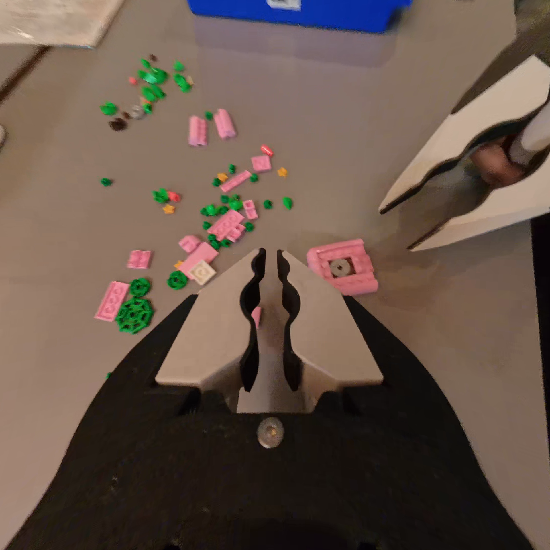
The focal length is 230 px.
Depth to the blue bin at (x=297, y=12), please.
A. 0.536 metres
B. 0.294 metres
B

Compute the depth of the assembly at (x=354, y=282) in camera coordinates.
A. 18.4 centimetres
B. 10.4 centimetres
A

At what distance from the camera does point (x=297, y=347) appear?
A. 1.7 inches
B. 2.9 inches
B

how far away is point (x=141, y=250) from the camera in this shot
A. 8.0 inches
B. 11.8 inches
A

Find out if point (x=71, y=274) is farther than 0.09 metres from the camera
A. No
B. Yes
B

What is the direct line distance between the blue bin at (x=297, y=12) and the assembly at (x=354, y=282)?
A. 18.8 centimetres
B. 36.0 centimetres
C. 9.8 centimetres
B

